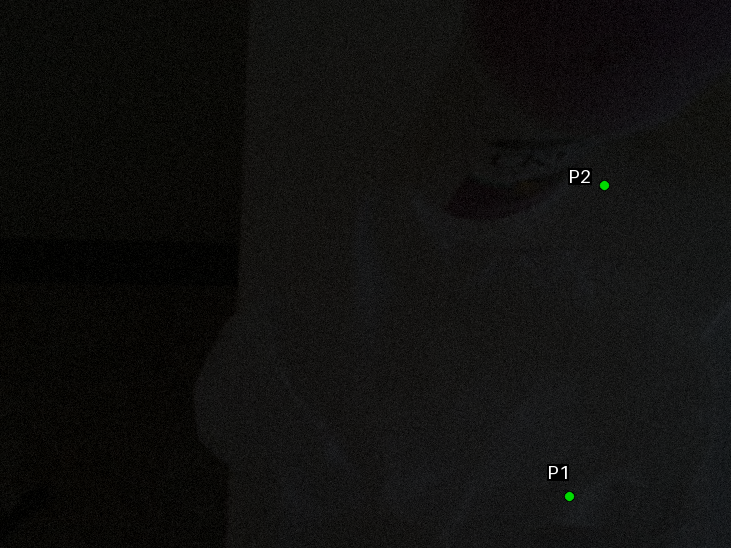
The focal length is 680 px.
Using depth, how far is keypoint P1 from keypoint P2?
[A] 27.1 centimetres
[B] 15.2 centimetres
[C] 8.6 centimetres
C
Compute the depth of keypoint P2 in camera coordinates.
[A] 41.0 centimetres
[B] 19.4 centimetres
B
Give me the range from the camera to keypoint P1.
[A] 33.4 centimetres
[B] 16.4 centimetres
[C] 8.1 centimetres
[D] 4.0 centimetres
B
